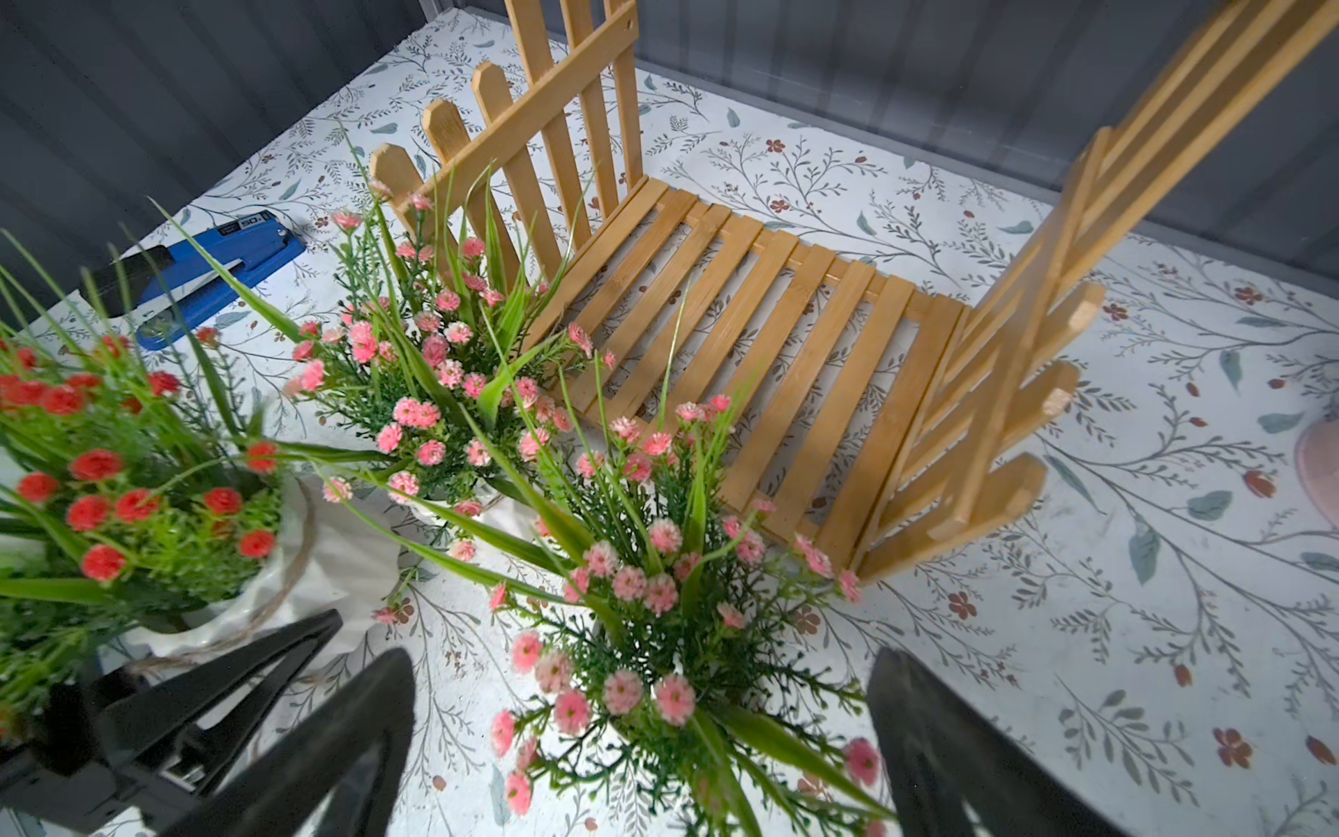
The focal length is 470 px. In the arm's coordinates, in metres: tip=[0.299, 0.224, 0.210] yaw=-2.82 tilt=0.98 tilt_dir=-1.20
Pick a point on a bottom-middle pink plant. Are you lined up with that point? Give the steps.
Bottom-middle pink plant: pixel (631, 580)
Spot straight below the gripper: (663, 684)
Gap right in the image: about -0.010 m
Gap up in the image: about 0.027 m
Image right, in the arm's axes = (cos(yaw), sin(yaw)) = (cos(-2.82), sin(-2.82)) = (-0.949, -0.316)
Image up, in the arm's axes = (-sin(yaw), cos(yaw)) = (0.316, -0.949)
Move = gap right * image right + gap up * image up = -0.010 * (-0.949, -0.316) + 0.027 * (0.316, -0.949) = (0.018, -0.022) m
Goal = tip + move = (0.299, 0.224) + (0.018, -0.022) = (0.317, 0.202) m
Length of the move = sqrt(0.018^2 + (-0.022)^2) = 0.028 m
Lined up (within 0.02 m)? 0.028 >= 0.02, so no
